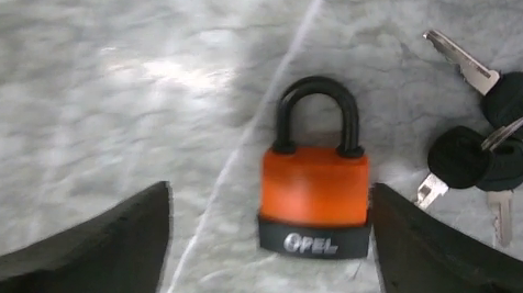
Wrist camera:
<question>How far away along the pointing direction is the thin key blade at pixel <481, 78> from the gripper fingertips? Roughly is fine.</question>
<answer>3 centimeters</answer>
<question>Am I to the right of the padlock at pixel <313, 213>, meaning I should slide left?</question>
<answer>No</answer>
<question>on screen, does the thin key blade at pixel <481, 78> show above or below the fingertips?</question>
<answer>Above</answer>
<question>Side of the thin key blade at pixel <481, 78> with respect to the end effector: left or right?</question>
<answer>Right</answer>
